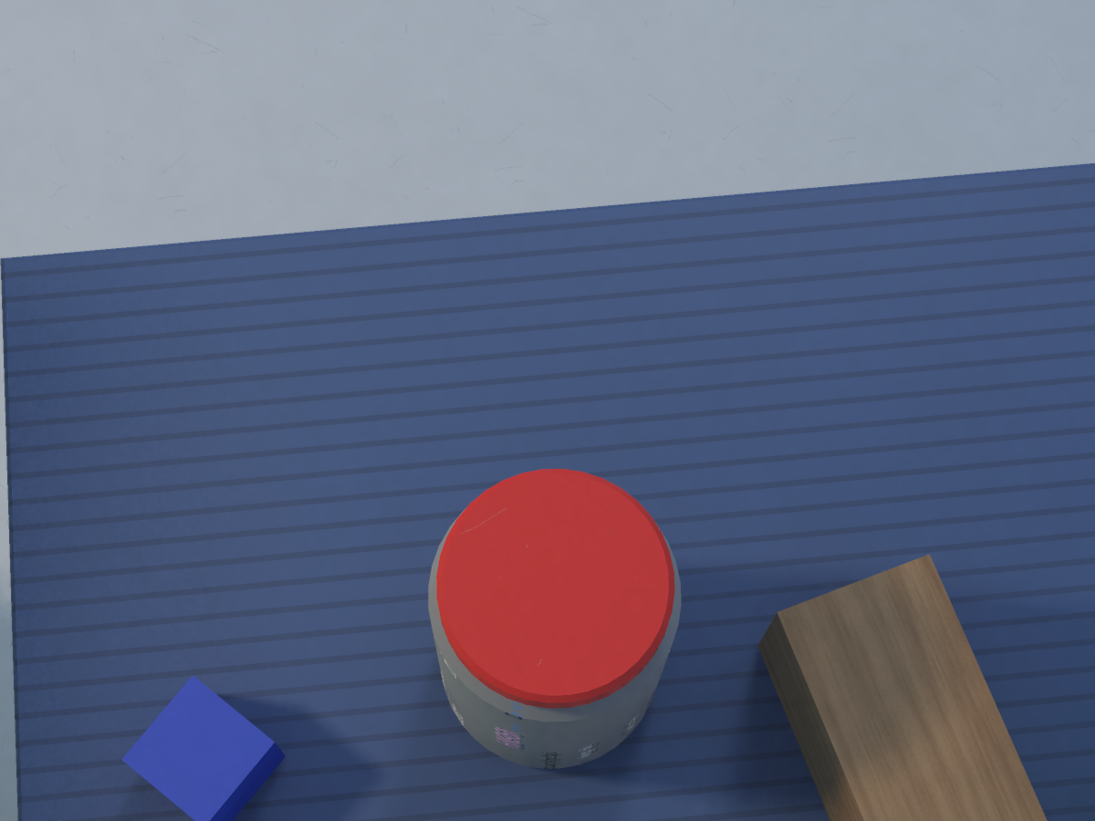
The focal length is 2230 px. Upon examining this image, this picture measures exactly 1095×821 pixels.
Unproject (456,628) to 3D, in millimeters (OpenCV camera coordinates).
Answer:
(-29, 69, 703)

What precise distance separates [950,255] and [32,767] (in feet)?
1.35

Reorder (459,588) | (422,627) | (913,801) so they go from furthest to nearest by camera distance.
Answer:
(422,627), (913,801), (459,588)

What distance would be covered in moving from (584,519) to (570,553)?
12 mm

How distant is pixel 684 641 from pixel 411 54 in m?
0.85

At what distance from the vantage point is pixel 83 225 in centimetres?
157.2

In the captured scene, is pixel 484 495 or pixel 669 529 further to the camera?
pixel 669 529

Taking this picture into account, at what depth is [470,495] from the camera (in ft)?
2.84

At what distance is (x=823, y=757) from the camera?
0.80m

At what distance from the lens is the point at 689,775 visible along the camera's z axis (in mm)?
836

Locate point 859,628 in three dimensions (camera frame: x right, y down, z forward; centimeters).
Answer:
(11.0, 7.7, 78.5)

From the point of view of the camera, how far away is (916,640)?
784 millimetres

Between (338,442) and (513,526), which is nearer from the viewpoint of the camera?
(513,526)

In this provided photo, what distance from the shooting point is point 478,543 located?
2.332ft

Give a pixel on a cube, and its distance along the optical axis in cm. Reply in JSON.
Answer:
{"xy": [204, 754], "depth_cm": 79.7}

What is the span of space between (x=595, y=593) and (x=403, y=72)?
3.145 feet

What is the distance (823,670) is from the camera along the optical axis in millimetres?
781

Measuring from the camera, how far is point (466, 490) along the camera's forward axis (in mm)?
866
